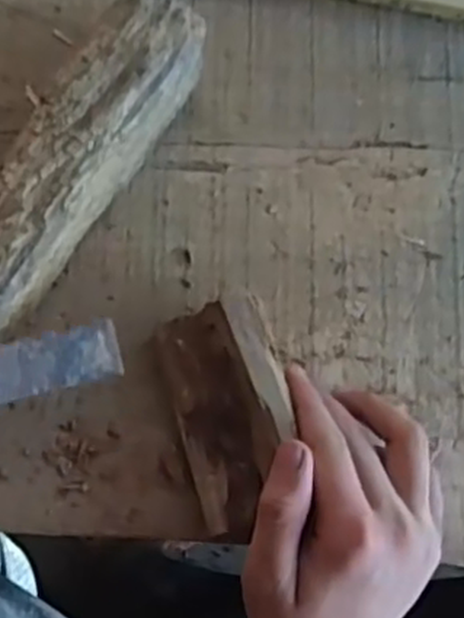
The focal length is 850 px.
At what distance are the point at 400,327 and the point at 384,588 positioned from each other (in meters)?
0.14

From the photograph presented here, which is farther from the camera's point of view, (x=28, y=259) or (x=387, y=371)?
(x=387, y=371)

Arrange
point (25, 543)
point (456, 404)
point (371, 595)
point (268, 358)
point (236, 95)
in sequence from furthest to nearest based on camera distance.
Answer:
point (25, 543), point (236, 95), point (456, 404), point (268, 358), point (371, 595)

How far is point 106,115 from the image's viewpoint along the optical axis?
40.2cm

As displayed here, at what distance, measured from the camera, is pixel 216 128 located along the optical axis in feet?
1.52

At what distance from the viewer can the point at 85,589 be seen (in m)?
0.62

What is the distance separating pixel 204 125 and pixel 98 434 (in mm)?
172

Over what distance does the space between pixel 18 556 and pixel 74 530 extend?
262mm

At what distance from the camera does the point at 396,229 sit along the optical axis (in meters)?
0.45

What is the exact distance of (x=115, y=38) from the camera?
0.41 m

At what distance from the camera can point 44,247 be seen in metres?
0.39

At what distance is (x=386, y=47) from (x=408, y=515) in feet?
0.86

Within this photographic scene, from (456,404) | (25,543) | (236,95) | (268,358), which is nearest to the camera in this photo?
(268,358)

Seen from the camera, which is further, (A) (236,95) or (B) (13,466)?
(A) (236,95)

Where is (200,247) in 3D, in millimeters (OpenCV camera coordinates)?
(-17, -29, 441)

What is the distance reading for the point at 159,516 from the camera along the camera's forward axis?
392mm

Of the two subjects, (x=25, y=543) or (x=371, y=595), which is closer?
(x=371, y=595)

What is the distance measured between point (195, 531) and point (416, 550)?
0.10 m

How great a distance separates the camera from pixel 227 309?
389mm

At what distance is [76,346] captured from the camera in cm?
26.2

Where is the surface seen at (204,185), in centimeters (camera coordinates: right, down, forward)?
(-1.5, -6.1, 45.2)

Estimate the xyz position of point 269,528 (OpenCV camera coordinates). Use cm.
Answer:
(1.6, 9.3, 35.0)

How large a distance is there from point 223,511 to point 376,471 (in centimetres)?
7.2
